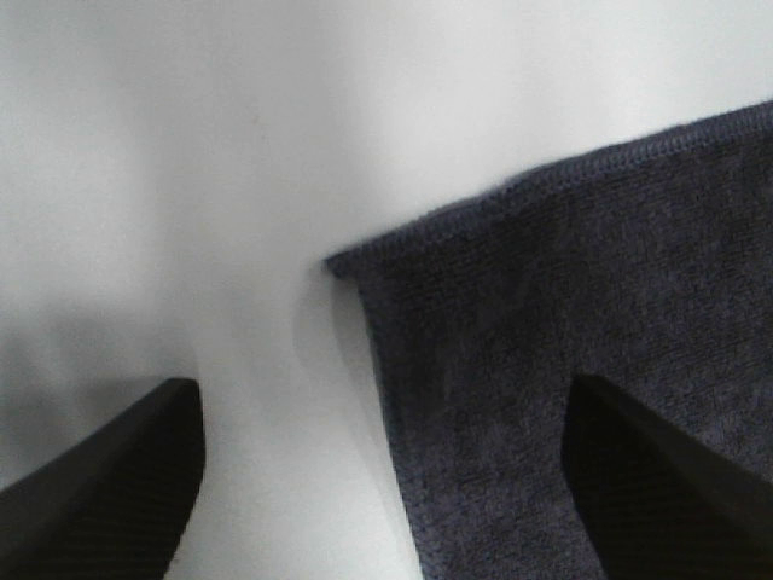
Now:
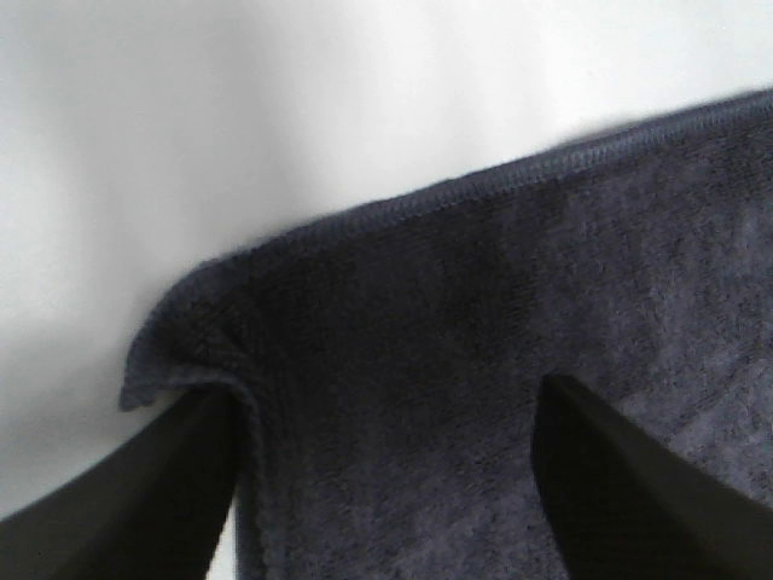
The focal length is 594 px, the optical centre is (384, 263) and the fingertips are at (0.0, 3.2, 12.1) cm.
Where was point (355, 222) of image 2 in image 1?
[595, 164]
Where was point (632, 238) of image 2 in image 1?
out of view
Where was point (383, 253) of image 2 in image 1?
[619, 193]
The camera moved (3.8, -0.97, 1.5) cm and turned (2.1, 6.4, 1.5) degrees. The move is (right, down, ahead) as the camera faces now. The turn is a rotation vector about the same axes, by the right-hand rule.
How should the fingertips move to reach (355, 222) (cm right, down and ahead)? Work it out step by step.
Same point in image 1: (595, 164)
Lens distortion: small
Corrected for the turn = (595, 164) rotated by (-2.1, -6.4, -1.5) degrees = (520, 185)
Shift in x = 520 - 355 = 165 px
Pixels from centre = 520 - 384 = 136 px
Depth = (focal length * move right - pixels from centre * move ahead) / shift = (594 * 3.8 - 136 * 1.5) / 165 = (2257.2 - 204) / 165 = 2053.2 / 165 = 12.4 cm
Right of the camera = (x - centre x) * depth / focal length = (355 - 384) * 12.4 / 594 = -0.6 cm
Down from the camera = (y - centre y) * depth / focal length = (222 - 263) * 12.4 / 594 = -0.9 cm
From the fingertips = (right, down, depth) - fingertips = (-0.6, -0.9, 12.4) - (0.0, 3.2, 12.1) = (-0.6, -4.1, 0.3) cm
If I closed now, would that point be between the fingertips? no
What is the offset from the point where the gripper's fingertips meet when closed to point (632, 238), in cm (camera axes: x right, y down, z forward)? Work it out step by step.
Same point in image 1: out of view, so can't triangulate
Depth by eye ~ 15.2 cm
Right of the camera = (x - centre x) * depth / focal length = (632 - 384) * 15.2 / 594 = 6.3 cm
Down from the camera = (y - centre y) * depth / focal length = (238 - 263) * 15.2 / 594 = -0.6 cm
From the fingertips = (right, down, depth) - fingertips = (6.3, -0.6, 15.2) - (0.0, 3.2, 12.1) = (6.3, -3.8, 3.1) cm
If I closed now, would that point be between the fingertips? no
